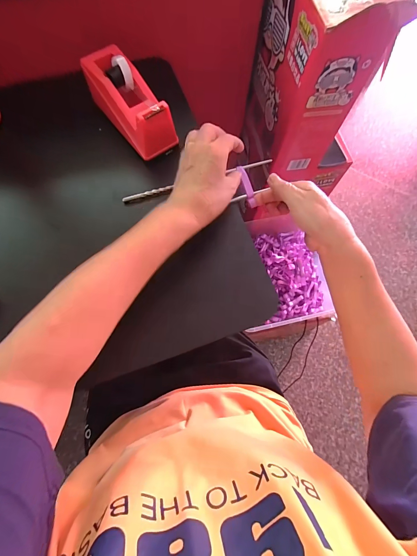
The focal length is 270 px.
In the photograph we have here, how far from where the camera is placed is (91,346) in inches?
9.98

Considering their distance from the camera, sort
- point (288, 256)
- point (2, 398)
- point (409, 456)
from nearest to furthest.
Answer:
1. point (2, 398)
2. point (409, 456)
3. point (288, 256)

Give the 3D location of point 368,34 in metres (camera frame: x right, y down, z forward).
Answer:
(0.209, -0.317, 0.357)

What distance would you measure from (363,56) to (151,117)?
12.23 inches

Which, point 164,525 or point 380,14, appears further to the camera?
point 380,14

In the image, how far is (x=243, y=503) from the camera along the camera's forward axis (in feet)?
0.736

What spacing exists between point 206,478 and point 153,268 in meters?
0.205

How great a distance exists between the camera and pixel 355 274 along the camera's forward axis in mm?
312

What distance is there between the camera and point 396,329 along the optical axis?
12.19 inches

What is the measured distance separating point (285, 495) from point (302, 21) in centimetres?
57.3

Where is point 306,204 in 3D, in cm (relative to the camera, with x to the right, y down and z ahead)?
(11.3, -8.4, 31.4)

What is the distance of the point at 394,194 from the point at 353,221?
0.284 meters

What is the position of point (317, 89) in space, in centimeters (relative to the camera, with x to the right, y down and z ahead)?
(16.7, -29.0, 42.0)

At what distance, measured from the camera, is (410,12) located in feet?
1.103

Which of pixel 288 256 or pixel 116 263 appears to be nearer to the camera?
pixel 116 263

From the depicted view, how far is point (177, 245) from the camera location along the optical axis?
11.69 inches

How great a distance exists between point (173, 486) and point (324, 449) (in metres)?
0.950

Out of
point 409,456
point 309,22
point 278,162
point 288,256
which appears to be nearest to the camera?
point 409,456

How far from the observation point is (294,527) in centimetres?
19.0

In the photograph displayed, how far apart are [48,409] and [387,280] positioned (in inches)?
52.75

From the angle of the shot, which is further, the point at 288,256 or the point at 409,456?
the point at 288,256

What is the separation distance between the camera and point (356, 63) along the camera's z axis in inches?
15.40

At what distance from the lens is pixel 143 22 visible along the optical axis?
2.011 ft
